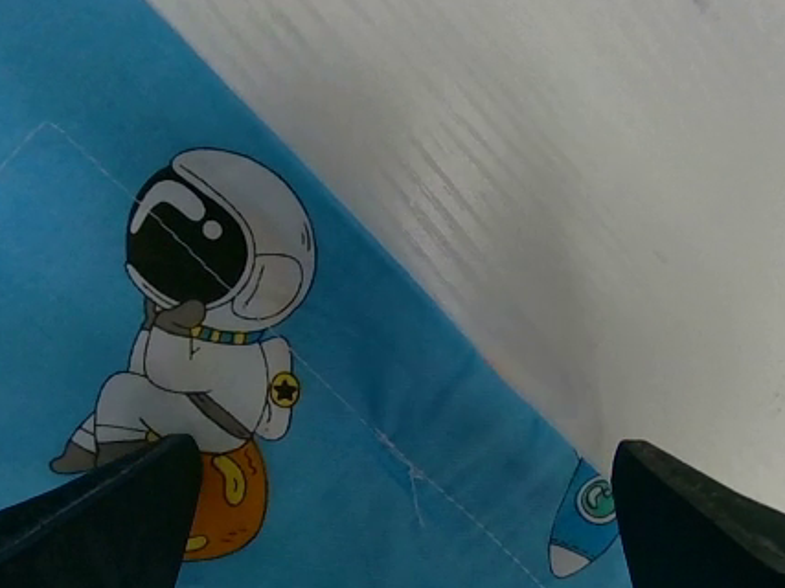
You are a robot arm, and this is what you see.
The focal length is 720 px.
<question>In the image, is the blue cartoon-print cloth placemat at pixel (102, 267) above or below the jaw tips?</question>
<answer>above</answer>
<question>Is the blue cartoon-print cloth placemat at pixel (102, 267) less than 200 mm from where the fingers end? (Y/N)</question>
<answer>Y</answer>
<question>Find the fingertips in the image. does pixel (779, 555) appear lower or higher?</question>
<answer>lower</answer>
